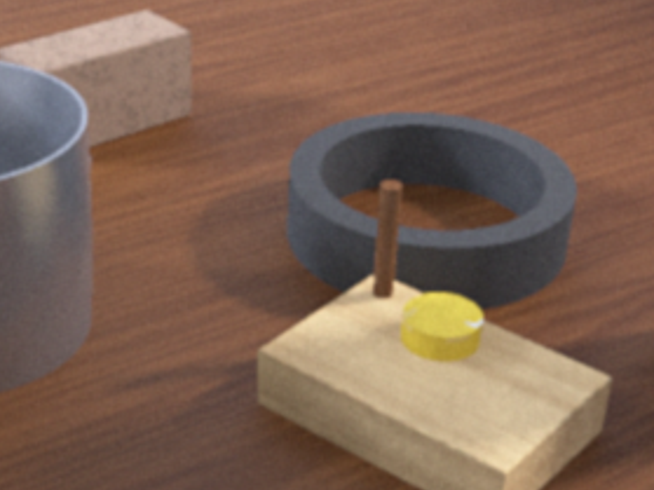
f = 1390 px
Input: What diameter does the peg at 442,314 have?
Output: ~23 millimetres
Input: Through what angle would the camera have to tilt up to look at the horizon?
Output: ~30 degrees
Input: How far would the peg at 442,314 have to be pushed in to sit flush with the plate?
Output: ~8 millimetres
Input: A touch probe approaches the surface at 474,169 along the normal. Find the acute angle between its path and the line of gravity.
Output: ~90 degrees
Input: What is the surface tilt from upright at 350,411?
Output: ~1 degree
